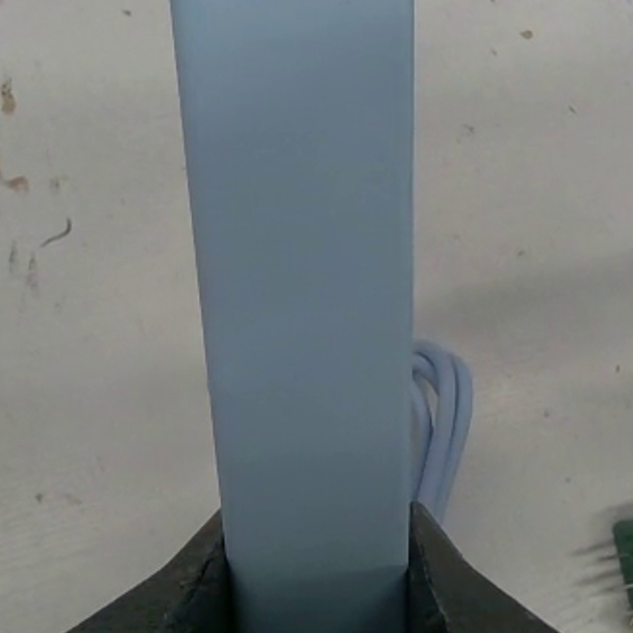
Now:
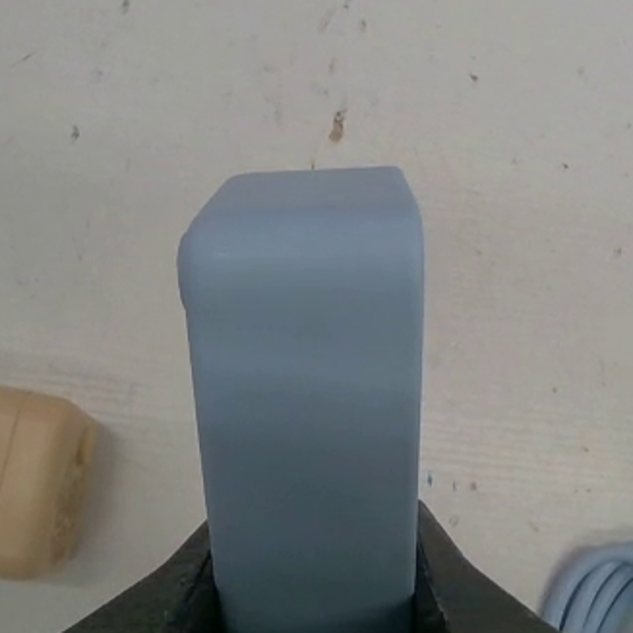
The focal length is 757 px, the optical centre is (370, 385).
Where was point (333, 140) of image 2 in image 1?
[7, 112]
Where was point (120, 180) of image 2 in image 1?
out of view
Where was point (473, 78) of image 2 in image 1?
[126, 13]
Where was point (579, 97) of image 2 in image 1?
out of view
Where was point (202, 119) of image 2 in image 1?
out of view
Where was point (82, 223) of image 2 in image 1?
out of view
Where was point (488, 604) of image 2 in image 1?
on the gripper
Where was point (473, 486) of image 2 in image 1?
hidden
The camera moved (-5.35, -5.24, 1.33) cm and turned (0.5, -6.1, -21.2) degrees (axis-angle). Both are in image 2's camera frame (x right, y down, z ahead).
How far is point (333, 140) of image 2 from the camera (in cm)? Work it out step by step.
In image 1: (7, 112)
Lens distortion: small
Without the rotation = (7, 112) rotated by (-0.5, 6.1, 21.2) degrees = (216, 35)
Parallax in x = 216 - 333 = -117 px
Pixels from centre = 216 - 370 = -154 px
Depth = (focal length * move right - pixels from centre * move ahead) / parallax = (757 * (-5.35) - (-154) * 1.33) / (-117) = (-4049.95 - (-204.82)) / (-117) = -3845.13 / (-117) = 32.9 cm
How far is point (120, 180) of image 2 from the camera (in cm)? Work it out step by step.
In image 1: out of view, so can't triangulate
Depth by eye ≈ 30.2 cm
